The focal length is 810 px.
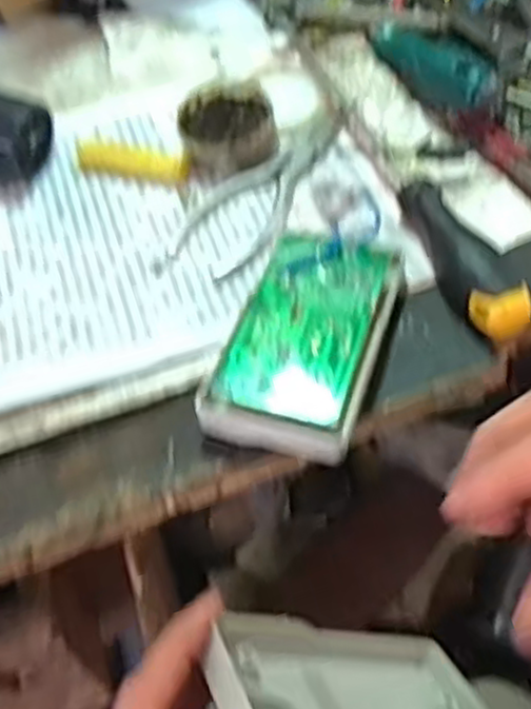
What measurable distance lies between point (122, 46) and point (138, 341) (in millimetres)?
239

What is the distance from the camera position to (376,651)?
357 mm

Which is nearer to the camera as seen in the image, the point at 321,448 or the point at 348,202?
the point at 321,448

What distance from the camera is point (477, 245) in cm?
36.9

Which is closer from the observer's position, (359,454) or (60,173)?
(60,173)

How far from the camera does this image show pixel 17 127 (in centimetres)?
43.2

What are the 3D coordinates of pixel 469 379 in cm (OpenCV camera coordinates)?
(9.2, 1.1, 36.1)

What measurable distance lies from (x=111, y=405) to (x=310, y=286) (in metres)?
0.10

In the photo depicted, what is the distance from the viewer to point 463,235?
1.232ft

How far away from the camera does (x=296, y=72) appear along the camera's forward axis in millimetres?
492

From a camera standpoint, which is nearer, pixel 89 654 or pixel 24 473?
pixel 24 473

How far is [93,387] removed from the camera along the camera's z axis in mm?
365

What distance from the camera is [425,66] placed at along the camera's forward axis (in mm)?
444

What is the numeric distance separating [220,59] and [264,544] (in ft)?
0.98

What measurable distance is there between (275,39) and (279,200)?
14.5 centimetres

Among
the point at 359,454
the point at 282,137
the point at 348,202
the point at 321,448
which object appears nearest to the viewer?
the point at 321,448

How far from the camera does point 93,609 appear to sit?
0.51 m

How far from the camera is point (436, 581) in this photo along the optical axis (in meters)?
0.47

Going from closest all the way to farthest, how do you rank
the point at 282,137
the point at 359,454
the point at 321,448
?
the point at 321,448
the point at 282,137
the point at 359,454

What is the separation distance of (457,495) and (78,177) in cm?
29.4

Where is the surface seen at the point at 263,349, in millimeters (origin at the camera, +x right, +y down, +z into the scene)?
(-1, -2, 344)

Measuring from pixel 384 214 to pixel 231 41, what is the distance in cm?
17.7

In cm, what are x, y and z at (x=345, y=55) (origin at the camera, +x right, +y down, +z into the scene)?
(4.9, -18.6, 48.8)
